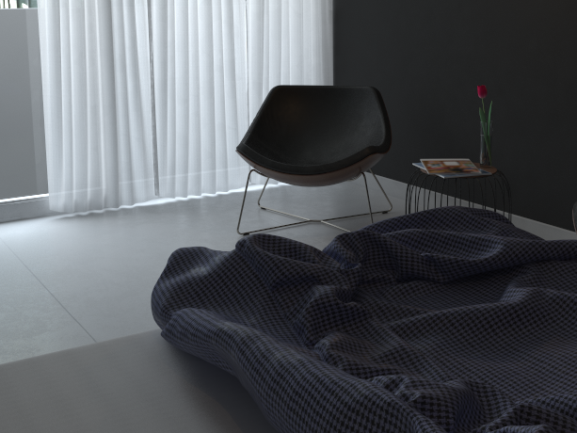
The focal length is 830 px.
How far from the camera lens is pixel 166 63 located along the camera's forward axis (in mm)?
4659

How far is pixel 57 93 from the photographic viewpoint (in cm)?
441

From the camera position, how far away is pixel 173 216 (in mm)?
4563

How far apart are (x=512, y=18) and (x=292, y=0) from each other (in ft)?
5.31

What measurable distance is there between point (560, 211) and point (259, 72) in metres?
2.03

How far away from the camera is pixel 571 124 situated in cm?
369

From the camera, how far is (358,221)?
4.40 meters

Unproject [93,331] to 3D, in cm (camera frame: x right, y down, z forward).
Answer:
(-69, 40, 304)

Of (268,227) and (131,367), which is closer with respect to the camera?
(131,367)

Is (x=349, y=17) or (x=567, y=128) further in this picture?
(x=349, y=17)

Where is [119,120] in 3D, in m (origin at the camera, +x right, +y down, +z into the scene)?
(-0.95, -0.54, 4.67)

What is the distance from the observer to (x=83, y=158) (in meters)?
4.57

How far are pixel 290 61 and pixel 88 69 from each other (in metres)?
1.29

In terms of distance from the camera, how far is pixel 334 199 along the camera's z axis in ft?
16.1

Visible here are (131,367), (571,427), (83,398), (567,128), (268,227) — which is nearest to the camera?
(571,427)

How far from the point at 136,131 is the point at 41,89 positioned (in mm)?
555

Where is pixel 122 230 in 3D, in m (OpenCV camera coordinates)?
(-0.85, 0.07, 4.33)

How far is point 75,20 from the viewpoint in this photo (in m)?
4.41

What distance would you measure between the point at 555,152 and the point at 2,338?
248 centimetres

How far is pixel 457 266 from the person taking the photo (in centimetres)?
179

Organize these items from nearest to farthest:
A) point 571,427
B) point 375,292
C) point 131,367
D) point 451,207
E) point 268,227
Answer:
1. point 571,427
2. point 131,367
3. point 375,292
4. point 451,207
5. point 268,227

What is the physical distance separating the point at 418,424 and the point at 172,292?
32.9 inches

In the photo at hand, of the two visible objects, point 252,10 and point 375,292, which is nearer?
point 375,292
